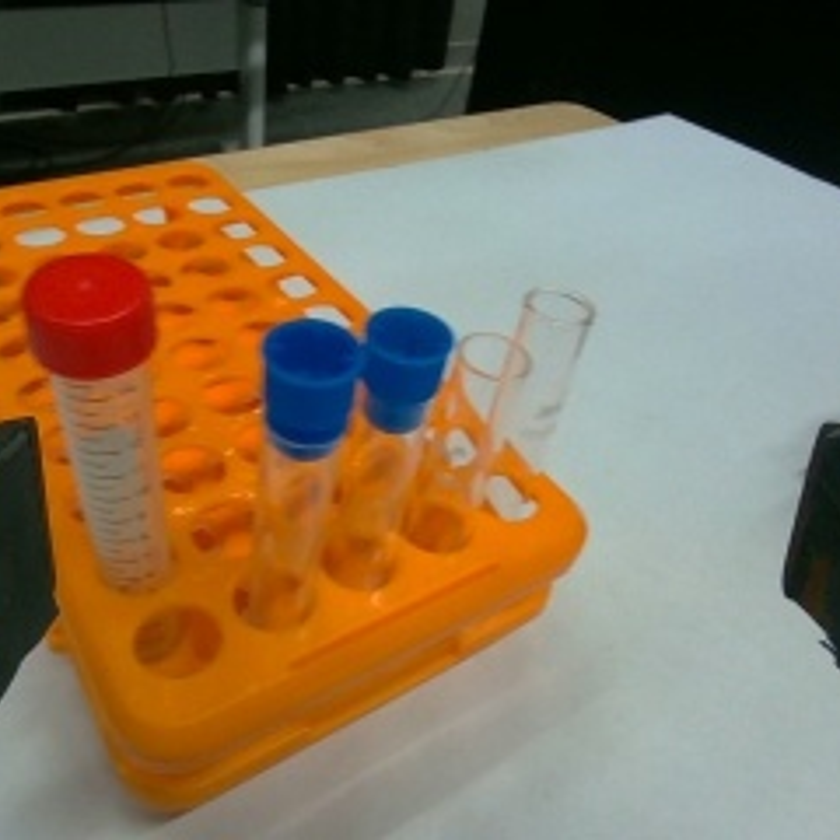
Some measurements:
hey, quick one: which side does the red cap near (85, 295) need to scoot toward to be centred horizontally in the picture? right
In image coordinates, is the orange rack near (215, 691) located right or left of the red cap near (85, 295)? right
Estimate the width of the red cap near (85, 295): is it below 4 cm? yes
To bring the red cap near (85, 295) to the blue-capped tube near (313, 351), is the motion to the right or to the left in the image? right
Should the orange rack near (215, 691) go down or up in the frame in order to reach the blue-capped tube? up
